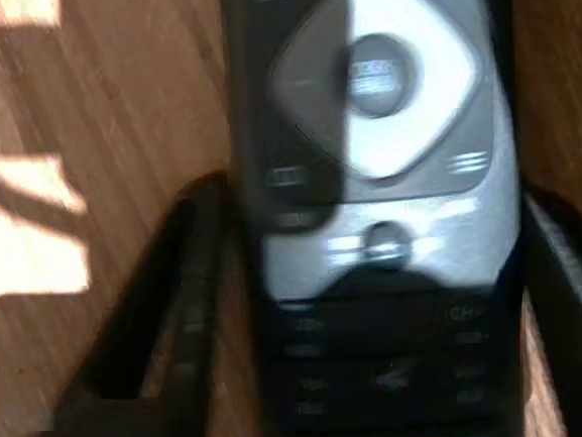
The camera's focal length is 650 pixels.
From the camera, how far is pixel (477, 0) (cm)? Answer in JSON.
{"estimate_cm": 8.1}
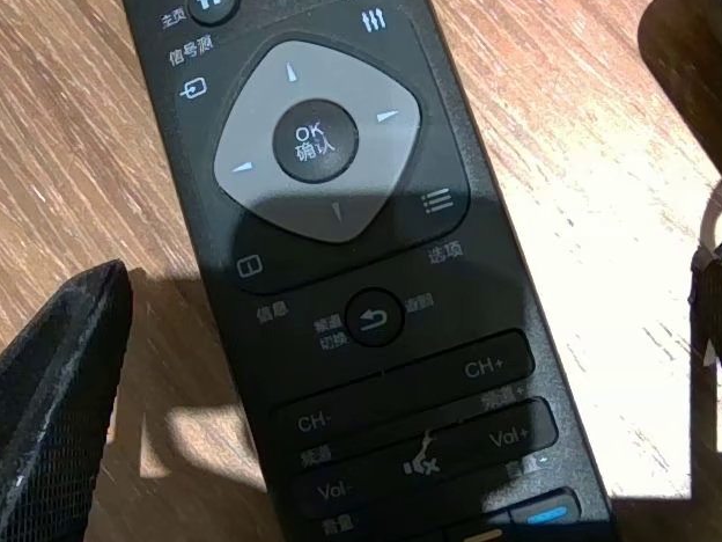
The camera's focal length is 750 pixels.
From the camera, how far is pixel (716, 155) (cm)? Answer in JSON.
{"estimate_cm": 12.3}
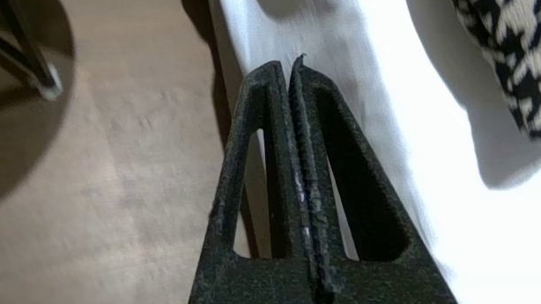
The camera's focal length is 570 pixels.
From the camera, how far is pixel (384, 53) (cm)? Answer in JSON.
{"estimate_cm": 30.4}
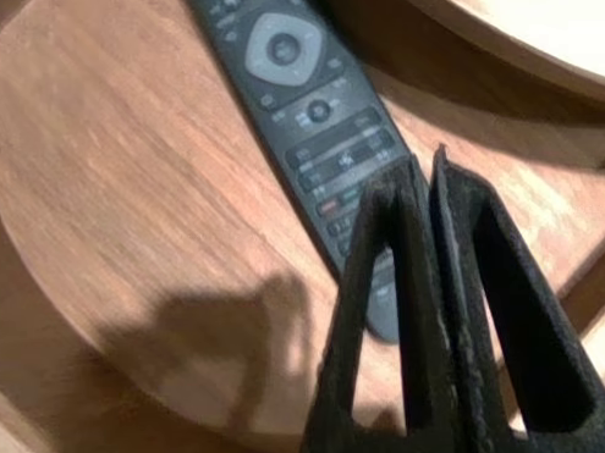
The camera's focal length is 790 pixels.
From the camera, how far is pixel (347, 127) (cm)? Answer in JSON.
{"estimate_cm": 32.2}
